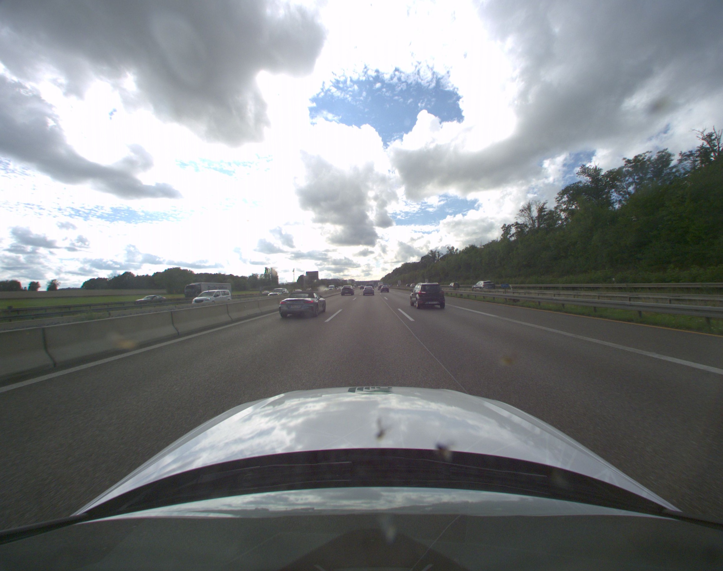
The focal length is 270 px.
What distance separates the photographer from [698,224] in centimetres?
2190

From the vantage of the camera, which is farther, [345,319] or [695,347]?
[345,319]

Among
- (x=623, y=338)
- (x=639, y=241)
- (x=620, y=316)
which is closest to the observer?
(x=623, y=338)

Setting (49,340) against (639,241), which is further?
(639,241)

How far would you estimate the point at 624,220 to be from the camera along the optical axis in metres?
28.4

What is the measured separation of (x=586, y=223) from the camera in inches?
1344

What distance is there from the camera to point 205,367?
5.23 meters

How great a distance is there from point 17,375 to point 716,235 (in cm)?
3856

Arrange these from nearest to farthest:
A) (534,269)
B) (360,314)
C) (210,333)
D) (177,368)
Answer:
(177,368) → (210,333) → (360,314) → (534,269)

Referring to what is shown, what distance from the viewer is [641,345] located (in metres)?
6.17

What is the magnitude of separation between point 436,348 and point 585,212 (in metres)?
40.4

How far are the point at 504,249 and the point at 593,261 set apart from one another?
23.0 m

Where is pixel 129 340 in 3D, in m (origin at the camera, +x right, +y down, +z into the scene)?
(-6.42, 1.51, 7.34)

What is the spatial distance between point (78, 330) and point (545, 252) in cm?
4863

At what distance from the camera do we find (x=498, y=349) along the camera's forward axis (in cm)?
613

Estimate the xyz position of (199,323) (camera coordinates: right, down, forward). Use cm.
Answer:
(-640, 150, 1037)

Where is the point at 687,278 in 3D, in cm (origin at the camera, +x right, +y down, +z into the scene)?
(2392, -36, 2019)

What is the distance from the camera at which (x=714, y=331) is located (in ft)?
24.8

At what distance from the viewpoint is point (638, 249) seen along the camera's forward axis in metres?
27.2

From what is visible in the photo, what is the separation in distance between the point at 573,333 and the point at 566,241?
3850cm

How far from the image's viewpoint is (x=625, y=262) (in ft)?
93.3

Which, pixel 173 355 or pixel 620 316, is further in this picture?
pixel 620 316

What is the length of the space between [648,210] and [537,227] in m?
31.1
